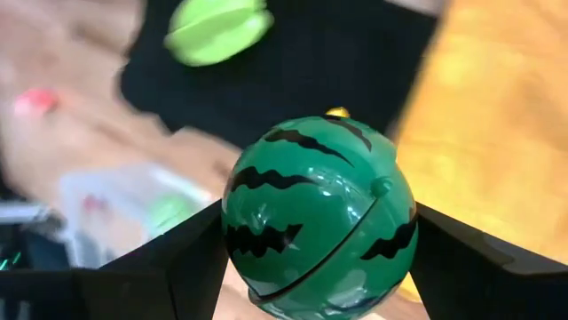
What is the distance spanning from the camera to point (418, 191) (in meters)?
0.195

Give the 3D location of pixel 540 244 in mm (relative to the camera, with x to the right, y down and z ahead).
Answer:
(153, 52, 174)

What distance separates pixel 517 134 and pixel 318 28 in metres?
0.138

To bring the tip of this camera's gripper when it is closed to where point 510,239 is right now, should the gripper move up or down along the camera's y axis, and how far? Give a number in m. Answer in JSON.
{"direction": "down", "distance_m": 0.031}

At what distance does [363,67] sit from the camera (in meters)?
0.188

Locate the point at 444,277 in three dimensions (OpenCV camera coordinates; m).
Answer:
(0.041, 0.031, 0.075)

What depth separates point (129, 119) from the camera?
0.319 metres

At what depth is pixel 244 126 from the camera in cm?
23.9

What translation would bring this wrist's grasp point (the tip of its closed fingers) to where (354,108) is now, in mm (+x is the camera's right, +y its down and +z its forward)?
(34, -54, 90)

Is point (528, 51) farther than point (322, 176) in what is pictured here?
Yes

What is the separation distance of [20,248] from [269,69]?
0.735 m

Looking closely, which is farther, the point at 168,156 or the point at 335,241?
the point at 168,156

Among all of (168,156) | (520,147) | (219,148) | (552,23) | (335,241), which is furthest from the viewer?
(168,156)

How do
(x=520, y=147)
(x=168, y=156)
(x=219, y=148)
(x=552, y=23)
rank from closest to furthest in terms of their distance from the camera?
(x=552, y=23) → (x=520, y=147) → (x=219, y=148) → (x=168, y=156)

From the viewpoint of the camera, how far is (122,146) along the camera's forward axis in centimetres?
34.2

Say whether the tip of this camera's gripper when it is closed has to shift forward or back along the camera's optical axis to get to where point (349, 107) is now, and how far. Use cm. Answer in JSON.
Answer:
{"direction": "forward", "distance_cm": 9.2}

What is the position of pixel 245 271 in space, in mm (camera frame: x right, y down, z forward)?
(-11, 29, 74)

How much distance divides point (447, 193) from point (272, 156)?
0.159m

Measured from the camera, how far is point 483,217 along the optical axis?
183mm

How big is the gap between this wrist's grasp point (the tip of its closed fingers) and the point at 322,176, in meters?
0.045

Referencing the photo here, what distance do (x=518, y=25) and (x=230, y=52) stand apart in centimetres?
17.1

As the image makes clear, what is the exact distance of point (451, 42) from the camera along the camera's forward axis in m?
0.163

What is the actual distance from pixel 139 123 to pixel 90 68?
0.084 meters

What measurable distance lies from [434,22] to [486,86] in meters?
0.048

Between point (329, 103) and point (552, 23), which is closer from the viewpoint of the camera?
point (552, 23)

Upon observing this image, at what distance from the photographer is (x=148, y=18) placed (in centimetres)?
24.2

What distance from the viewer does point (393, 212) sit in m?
0.068
